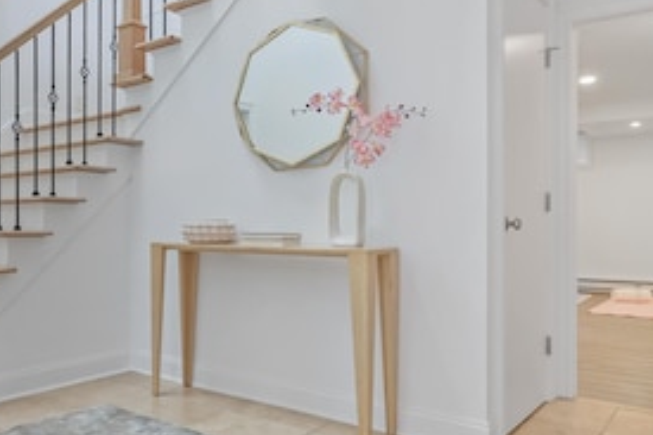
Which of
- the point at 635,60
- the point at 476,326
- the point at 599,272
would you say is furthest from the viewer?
the point at 599,272

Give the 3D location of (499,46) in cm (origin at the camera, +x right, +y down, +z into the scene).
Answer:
(64, -69, 285)

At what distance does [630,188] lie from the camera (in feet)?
36.2

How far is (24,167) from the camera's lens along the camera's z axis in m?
3.79

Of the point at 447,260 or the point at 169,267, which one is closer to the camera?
the point at 447,260

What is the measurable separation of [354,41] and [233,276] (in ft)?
4.26

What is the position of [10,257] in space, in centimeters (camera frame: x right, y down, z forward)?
(-160, 21, 288)

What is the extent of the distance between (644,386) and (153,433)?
293cm

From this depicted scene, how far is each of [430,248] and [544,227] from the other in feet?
3.50

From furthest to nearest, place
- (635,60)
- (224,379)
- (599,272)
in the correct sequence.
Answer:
1. (599,272)
2. (635,60)
3. (224,379)

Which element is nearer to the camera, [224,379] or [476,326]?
[476,326]

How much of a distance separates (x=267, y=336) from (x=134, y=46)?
2102 millimetres

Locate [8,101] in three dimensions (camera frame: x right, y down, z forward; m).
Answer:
(-2.26, -0.84, 4.05)

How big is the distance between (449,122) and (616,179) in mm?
9102

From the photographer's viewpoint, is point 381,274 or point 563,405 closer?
point 381,274

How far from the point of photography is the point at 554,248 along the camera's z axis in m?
3.79

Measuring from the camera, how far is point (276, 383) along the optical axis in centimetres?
316

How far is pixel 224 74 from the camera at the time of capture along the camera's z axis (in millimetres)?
3379

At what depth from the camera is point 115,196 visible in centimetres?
353

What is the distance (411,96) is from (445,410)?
133 centimetres

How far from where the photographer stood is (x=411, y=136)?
290 centimetres

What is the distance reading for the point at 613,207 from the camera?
11122mm

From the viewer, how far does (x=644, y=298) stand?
8975mm
